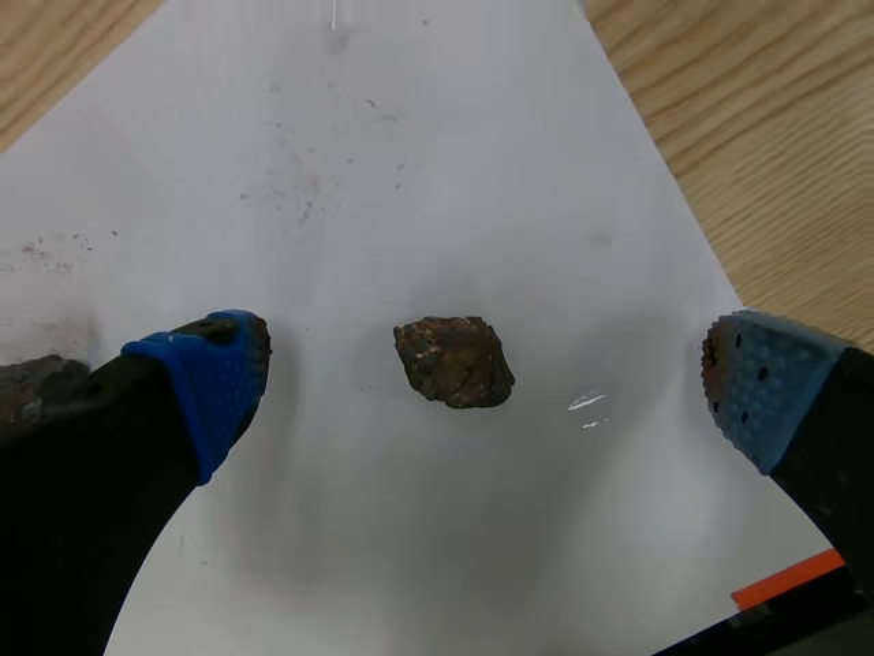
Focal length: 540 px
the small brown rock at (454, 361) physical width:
22 mm
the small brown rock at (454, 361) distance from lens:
108 mm
